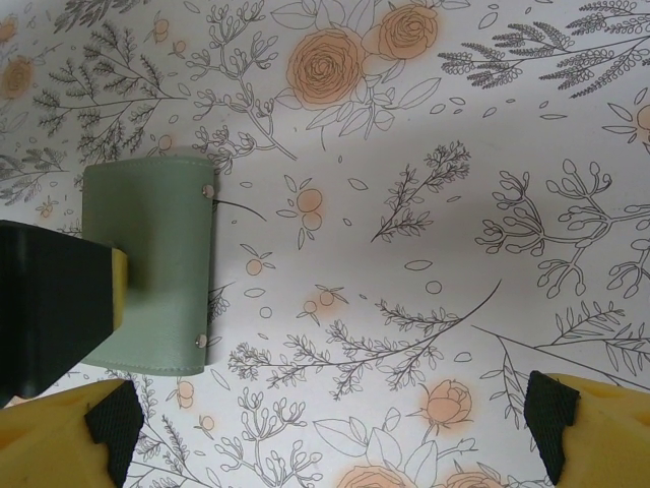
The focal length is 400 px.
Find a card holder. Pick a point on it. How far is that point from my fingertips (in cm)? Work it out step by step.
Where the fingertips would meet: at (333, 394), depth ≈ 9.3 cm
Card holder: at (147, 208), depth ≈ 19.3 cm
Ahead = object depth − fingertip depth = 19.3 − 9.3 = 10.0 cm
Right of the fingertips ≈ -9.0 cm
Down from the fingertips ≈ -5.3 cm
Total distance = √(ahead² + right² + down²) = √(10.0² + (-9.0)² + (-5.3)²) = 14.5 cm
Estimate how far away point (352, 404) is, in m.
0.17
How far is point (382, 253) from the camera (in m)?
0.17
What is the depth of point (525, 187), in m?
0.16
